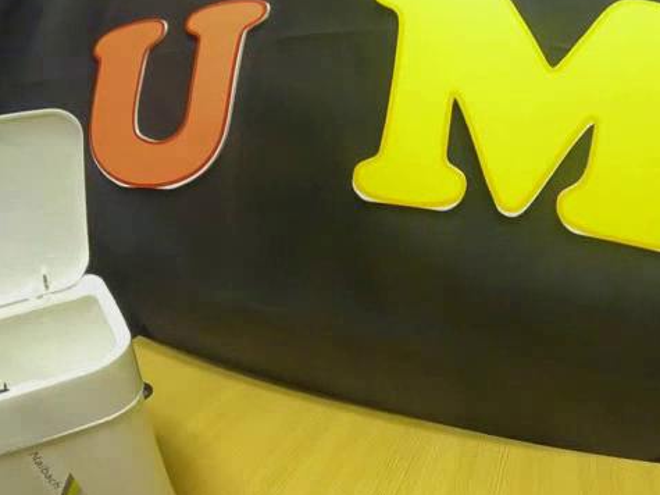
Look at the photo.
Find the distance between pixel <66, 242> and the camera. 40.3 cm
Quick one: depth of pixel <246, 27>? 51.6 cm
is pixel <152, 235> further away than 94 cm from cam nope
Ranking pixel <393, 35> and pixel <366, 438> by distance from the camera, which comes out farther? pixel <366, 438>
Between pixel <609, 484> and pixel <170, 164>, which is nearer the lens? pixel <609, 484>
